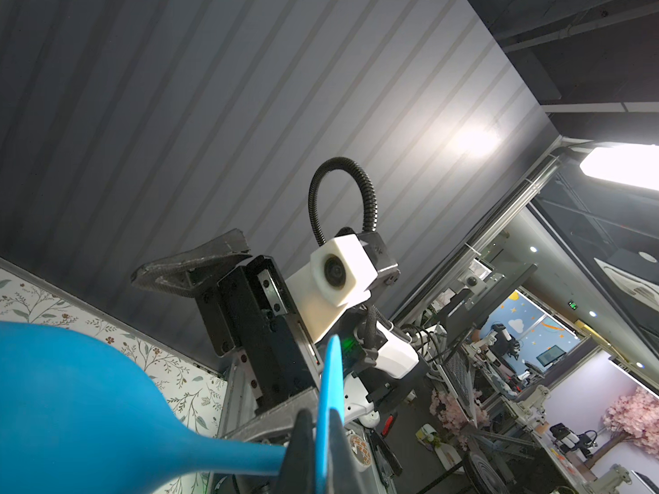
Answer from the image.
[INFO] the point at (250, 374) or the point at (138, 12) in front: point at (250, 374)
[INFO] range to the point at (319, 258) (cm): 19.0
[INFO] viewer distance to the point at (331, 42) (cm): 57.4
